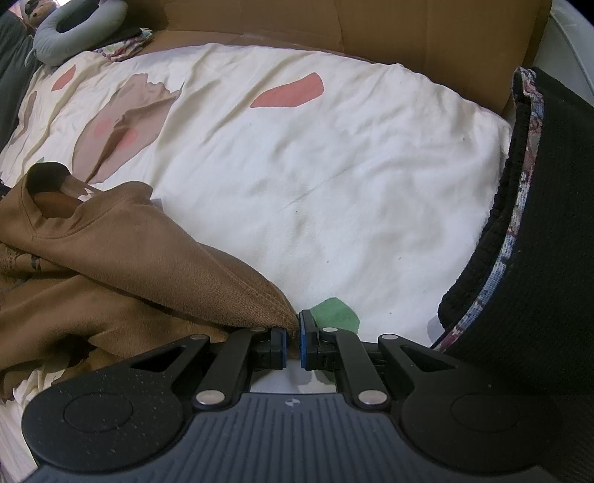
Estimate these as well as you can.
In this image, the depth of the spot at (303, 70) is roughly 26.9 centimeters.
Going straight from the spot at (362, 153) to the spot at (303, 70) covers 14.7 centimeters.
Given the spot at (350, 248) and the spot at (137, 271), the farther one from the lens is the spot at (350, 248).
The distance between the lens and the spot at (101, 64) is 38.1 centimeters.
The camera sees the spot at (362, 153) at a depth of 21.1 centimeters.
